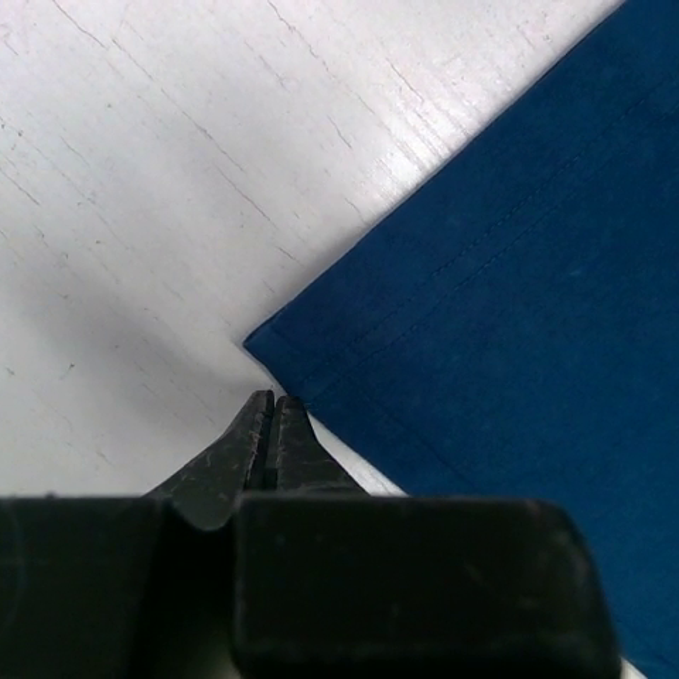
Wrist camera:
With the gripper as reference, the navy shirt at (x=535, y=283) sits to the right.
Only counting the approach direction, the navy shirt at (x=535, y=283) is forward of the fingertip plane by 0.018 m.
